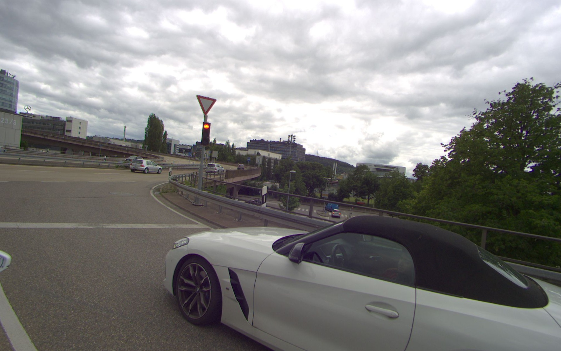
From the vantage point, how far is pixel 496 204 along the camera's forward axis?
1401 cm

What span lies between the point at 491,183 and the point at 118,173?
97.2 feet

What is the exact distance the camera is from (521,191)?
1258cm

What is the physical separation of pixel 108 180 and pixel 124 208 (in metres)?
12.4

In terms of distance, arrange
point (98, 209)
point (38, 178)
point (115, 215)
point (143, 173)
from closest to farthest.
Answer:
point (115, 215) < point (98, 209) < point (38, 178) < point (143, 173)

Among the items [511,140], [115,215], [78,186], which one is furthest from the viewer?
[511,140]

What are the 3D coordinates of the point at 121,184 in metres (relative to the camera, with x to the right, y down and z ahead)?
(-9.98, 0.05, 17.99)

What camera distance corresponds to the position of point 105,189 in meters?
13.9

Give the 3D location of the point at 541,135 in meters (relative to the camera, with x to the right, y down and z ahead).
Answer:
(12.63, -2.24, 14.01)

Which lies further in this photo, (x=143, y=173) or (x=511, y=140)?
(x=143, y=173)

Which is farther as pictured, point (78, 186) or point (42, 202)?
point (78, 186)

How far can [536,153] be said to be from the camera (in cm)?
1452

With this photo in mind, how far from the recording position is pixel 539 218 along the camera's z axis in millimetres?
11439

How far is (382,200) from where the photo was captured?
61.2 meters

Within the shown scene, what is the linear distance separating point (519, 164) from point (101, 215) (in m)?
16.9

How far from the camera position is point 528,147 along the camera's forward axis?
14.6 metres

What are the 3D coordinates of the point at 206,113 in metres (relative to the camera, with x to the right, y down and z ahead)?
(-3.12, -2.77, 11.87)

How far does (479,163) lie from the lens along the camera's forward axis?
13957 mm

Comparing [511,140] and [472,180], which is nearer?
[472,180]

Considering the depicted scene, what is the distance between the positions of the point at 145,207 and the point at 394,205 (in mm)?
48779

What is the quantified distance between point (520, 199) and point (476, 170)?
3386 mm

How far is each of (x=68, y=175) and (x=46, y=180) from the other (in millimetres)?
5228

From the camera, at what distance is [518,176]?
47.2 ft
